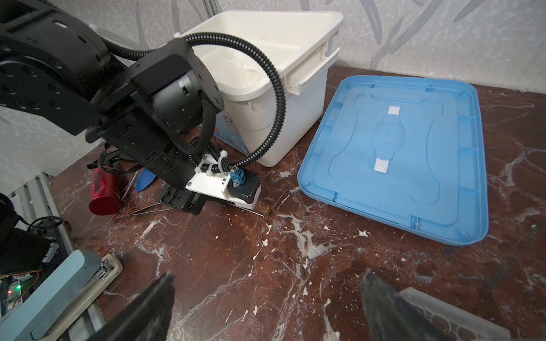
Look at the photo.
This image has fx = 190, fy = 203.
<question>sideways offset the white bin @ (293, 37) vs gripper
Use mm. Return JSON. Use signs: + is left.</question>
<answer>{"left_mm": -59}</answer>
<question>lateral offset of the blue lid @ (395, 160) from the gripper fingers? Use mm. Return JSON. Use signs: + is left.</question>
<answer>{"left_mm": -221}</answer>
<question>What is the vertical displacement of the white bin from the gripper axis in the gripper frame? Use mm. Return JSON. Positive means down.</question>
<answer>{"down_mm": -140}</answer>
